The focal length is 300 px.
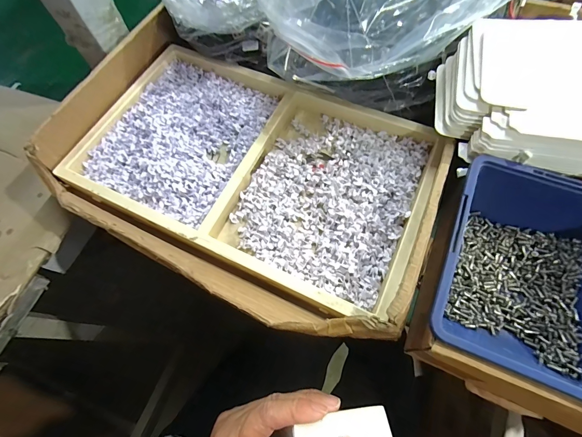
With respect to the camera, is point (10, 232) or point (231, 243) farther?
point (10, 232)

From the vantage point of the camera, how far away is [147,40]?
0.324 m

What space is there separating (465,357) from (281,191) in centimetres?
18.6

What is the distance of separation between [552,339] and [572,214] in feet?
0.312

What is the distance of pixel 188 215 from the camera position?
10.62 inches

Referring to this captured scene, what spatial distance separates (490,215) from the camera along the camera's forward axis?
25.2 centimetres

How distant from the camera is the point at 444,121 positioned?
237mm

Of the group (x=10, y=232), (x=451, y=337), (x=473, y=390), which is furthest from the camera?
(x=10, y=232)

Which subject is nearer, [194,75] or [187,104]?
[187,104]

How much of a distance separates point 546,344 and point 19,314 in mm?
440

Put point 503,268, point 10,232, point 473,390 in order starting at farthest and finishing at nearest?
point 10,232 > point 503,268 > point 473,390

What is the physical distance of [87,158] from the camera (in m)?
0.291

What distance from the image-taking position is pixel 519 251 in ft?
0.801

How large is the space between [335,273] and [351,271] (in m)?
0.014

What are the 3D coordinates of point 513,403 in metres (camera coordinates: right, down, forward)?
(0.162, 0.134, 0.216)

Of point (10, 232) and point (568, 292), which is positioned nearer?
point (568, 292)

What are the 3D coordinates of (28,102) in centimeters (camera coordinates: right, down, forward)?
(-33.8, -14.9, 38.3)

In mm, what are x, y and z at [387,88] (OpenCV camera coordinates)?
(88, -119, 271)

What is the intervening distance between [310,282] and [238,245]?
71mm

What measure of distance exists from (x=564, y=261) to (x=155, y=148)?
357mm

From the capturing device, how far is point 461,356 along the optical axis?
18.1cm

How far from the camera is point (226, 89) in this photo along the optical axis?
328 mm

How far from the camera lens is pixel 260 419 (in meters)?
0.205
